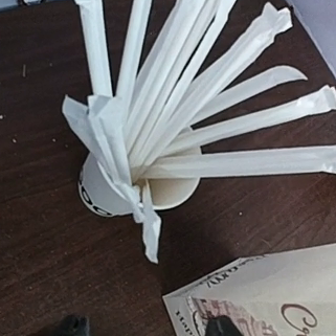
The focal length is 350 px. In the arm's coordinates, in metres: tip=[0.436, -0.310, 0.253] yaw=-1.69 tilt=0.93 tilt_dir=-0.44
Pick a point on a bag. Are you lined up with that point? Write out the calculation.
Bag: pixel (261, 319)
Spot straight below the gripper: (44, 308)
Error right in the picture ≈ 0.126 m
Error up in the picture ≈ -0.006 m
Picture right, in the arm's axes = (cos(yaw), sin(yaw)) = (cos(-1.69), sin(-1.69)) = (-0.119, -0.993)
Picture up, in the arm's axes = (-sin(yaw), cos(yaw)) = (0.993, -0.119)
Move = error right · picture right + error up · picture up = 0.126 · (-0.119, -0.993) + (-0.006) · (0.993, -0.119) = (-0.021, -0.124) m
New position = tip + move = (0.436, -0.310) + (-0.021, -0.124) = (0.415, -0.434) m
Distance to move = √((-0.021)² + (-0.124)²) = 0.126 m
Lined up (within 0.02 m)? 0.126 ≥ 0.02, so no
